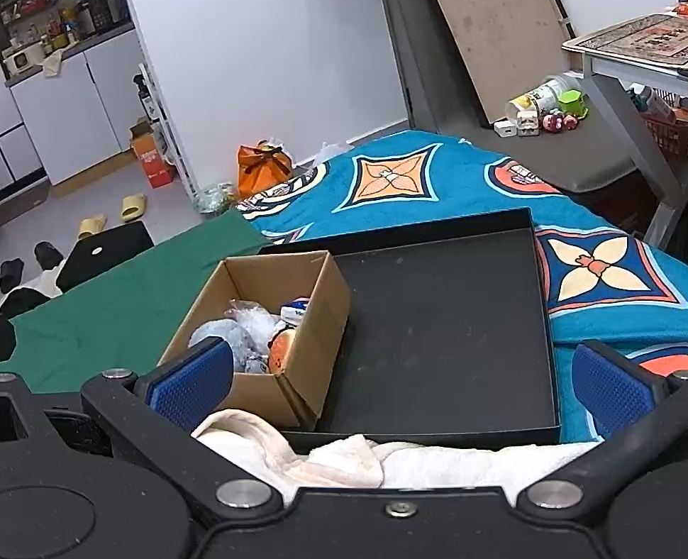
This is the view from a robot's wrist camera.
(1) What depth does the camera see point <362, 342> at in mm? Reply in plain English.
Solution: Roughly 649 mm.
(2) Measure point <74, 345> to point <153, 114>, straight line. In mm, please. Reply in plain English.
Solution: Around 1500 mm.
(3) Camera distance of point <215, 274> in mm? Reply in plain English.
Solution: Roughly 673 mm.
(4) Please give distance of point <437, 3> from point <676, 74>. In mm, please. Reply in plain English.
Solution: Around 684 mm, point to point.
(5) Find the distance between point <437, 3> and the camera. In mm, please. Reply in plain English.
Solution: About 1029 mm from the camera.
(6) Estimate how far from the lens point <267, 34> is. In mm, please. Reply in plain English.
Solution: It's roughly 1788 mm from the lens.
(7) Ranking point <153, 114> and point <74, 345> by distance from the camera, which comes out farther? Reply in plain English.
Solution: I think point <153, 114>.
(8) Tell me how far into the scene point <676, 74> sits, measured from the camera. In mm, please. Reply in plain English.
Solution: Close to 484 mm.
